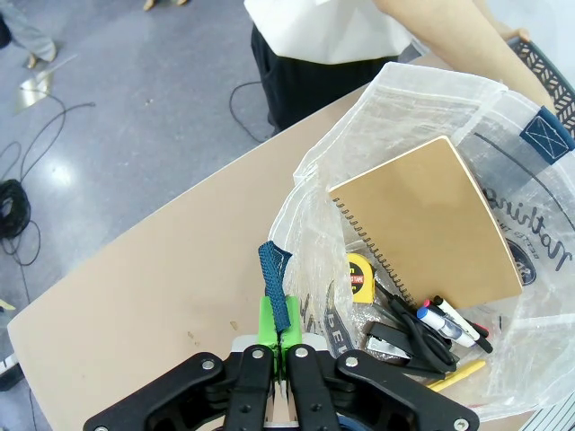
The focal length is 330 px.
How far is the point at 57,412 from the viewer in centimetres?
36.1

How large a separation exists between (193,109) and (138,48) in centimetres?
73.5

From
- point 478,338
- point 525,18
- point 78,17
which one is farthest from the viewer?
point 78,17

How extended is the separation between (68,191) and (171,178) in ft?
2.081

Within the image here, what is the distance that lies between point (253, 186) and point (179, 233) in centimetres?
11.8

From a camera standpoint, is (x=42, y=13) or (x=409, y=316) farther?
(x=42, y=13)

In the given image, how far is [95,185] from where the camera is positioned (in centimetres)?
149.6

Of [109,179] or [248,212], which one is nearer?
[248,212]

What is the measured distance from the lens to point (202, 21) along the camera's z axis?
5.836 ft

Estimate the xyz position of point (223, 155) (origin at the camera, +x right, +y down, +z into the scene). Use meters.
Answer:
(-0.268, -0.311, 1.482)

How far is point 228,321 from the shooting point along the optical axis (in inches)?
15.26

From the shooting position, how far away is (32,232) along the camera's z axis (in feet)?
4.817

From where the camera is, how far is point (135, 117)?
5.211 feet

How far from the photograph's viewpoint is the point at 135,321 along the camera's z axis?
1.292 ft

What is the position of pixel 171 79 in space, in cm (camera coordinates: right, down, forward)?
(-61.7, -80.5, 164.4)

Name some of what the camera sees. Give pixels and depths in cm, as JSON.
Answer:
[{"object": "yellow tape measure", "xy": [361, 275], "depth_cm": 31.3}, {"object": "tan spiral notebook", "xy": [427, 224], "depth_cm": 25.3}]

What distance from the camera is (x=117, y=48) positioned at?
5.816 feet

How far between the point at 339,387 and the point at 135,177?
5.252 feet
